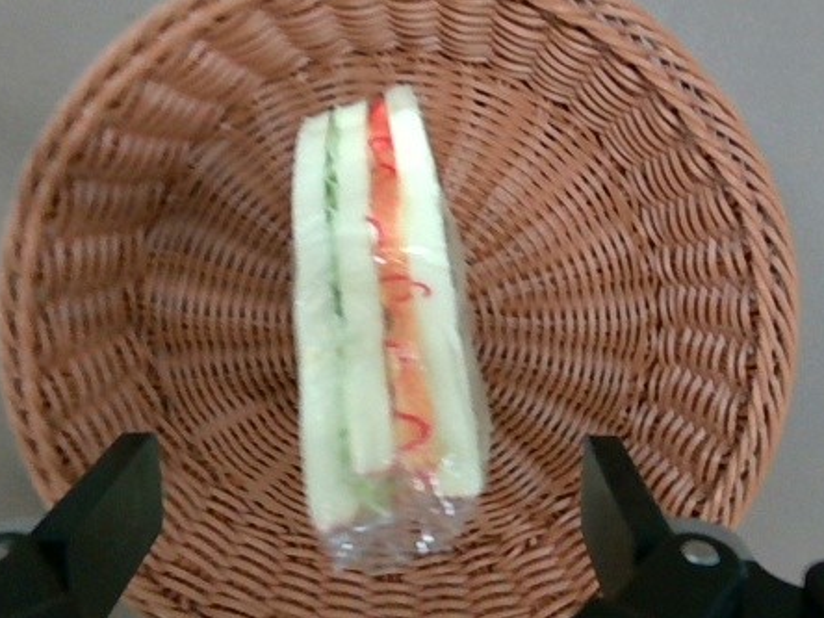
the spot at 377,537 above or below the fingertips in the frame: below
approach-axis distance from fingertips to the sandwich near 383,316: 5.5 centimetres
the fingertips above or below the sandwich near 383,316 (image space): below
